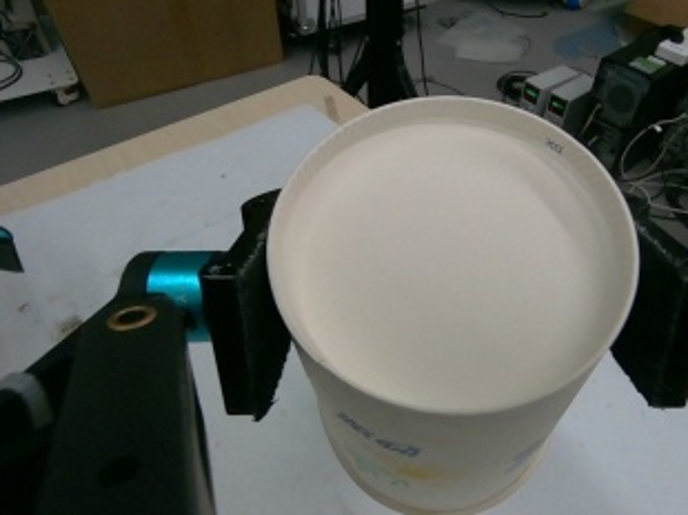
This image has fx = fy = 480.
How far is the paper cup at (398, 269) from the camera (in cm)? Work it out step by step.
Real span ≈ 5.9 cm
Edges: (282, 195), (579, 385)
Span in pixels = √((579 − 282)² + (385 − 195)²) = 353 px
Depth = focal length × real span / span in pixels = 480 × 5.9 / 353 = 8.0 cm
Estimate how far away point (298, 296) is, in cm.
8.2
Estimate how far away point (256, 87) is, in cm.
185.1
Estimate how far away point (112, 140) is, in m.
1.594
